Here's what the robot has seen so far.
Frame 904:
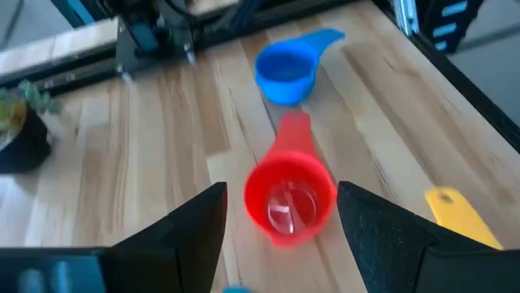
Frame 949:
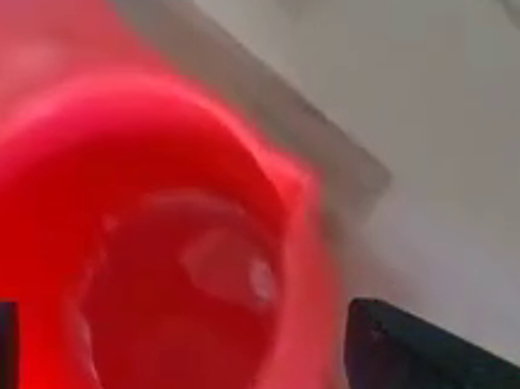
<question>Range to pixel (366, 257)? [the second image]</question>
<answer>The depth is 0.170 meters.</answer>
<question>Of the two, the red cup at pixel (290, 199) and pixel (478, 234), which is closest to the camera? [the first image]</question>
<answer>pixel (478, 234)</answer>
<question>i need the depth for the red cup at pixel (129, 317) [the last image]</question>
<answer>It's 0.180 meters away.</answer>
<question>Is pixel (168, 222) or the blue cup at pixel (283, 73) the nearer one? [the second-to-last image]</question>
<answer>Pretty sure it's pixel (168, 222).</answer>
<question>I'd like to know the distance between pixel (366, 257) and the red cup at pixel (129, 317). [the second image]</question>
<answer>0.055 meters</answer>
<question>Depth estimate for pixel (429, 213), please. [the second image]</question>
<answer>About 0.169 meters from the camera.</answer>
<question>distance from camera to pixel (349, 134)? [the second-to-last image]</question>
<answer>Pixel (349, 134) sits about 0.307 meters away.</answer>
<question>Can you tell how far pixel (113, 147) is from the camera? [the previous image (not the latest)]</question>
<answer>Its depth is about 0.353 meters.</answer>
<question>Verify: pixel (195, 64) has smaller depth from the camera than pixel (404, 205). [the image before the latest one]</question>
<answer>No</answer>
